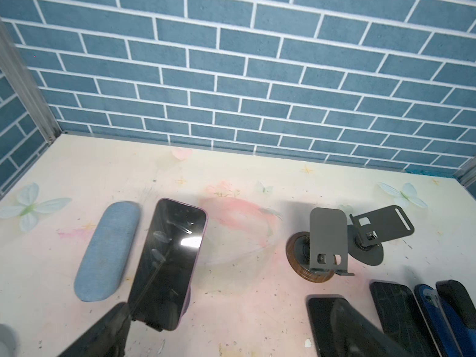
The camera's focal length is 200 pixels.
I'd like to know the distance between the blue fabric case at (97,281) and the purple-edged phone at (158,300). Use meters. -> 0.113m.
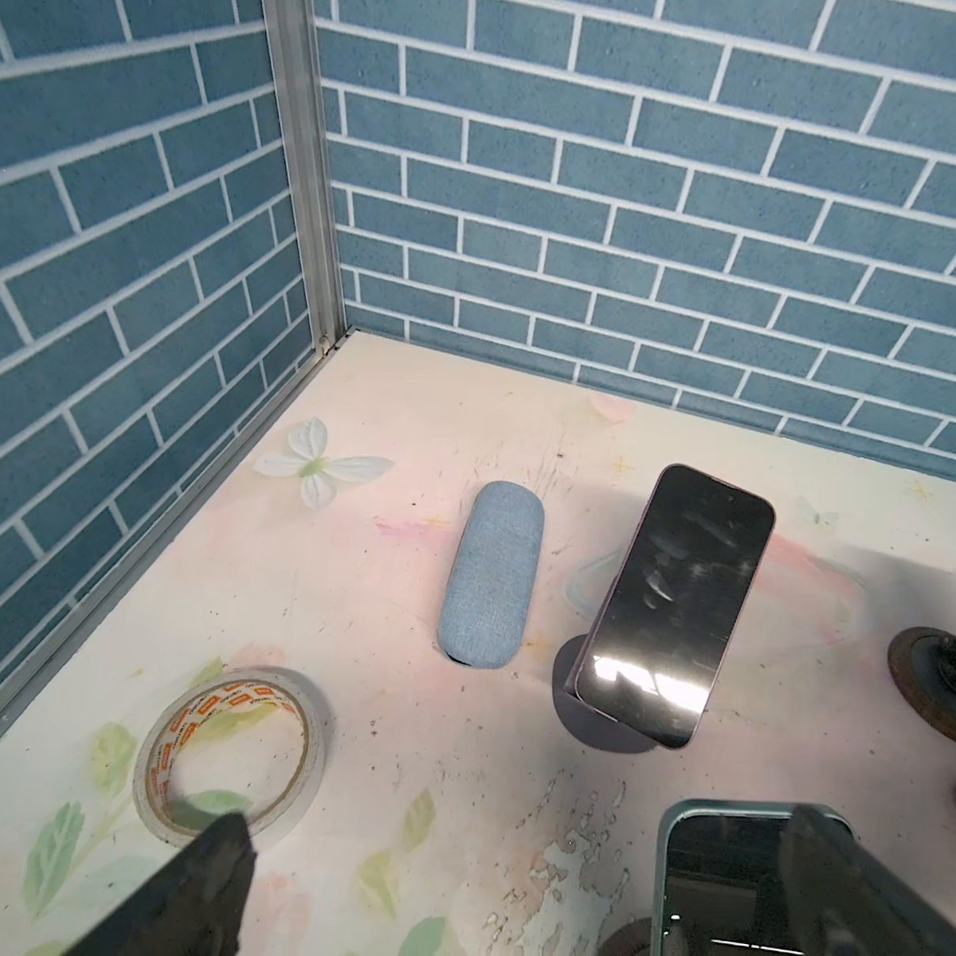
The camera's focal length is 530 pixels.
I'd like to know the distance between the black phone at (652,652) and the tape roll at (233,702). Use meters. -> 0.256m.
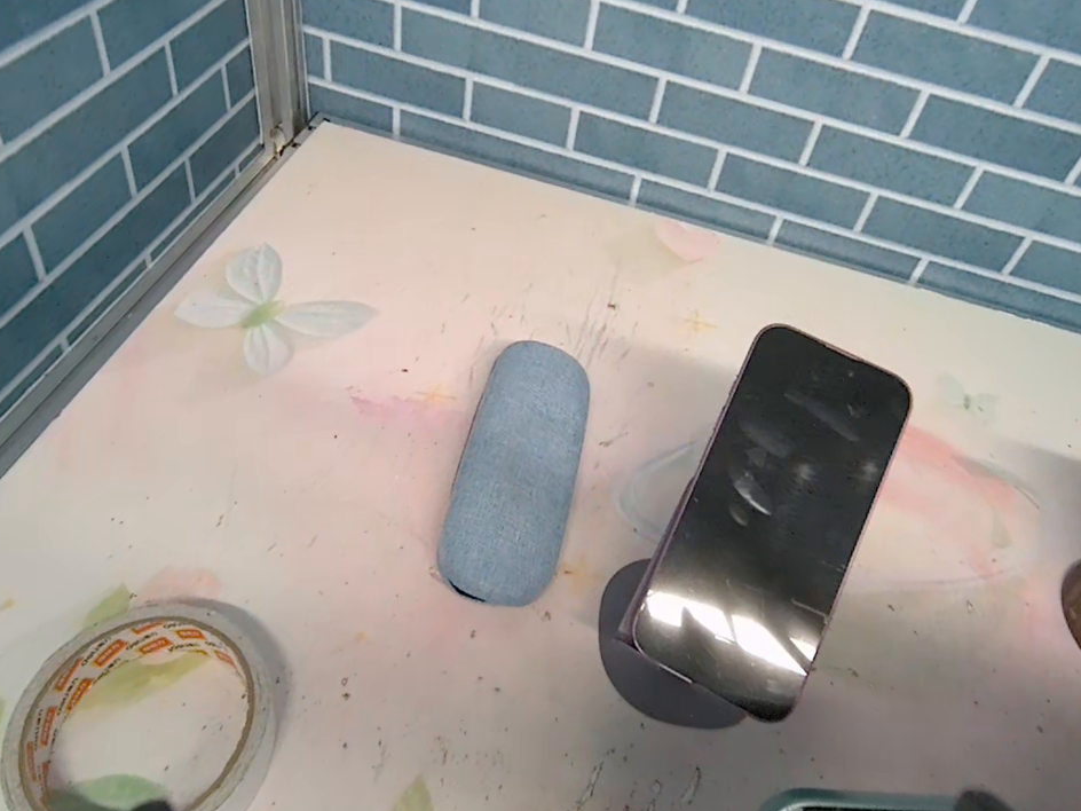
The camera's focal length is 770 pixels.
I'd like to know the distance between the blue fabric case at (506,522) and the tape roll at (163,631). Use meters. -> 0.154m.
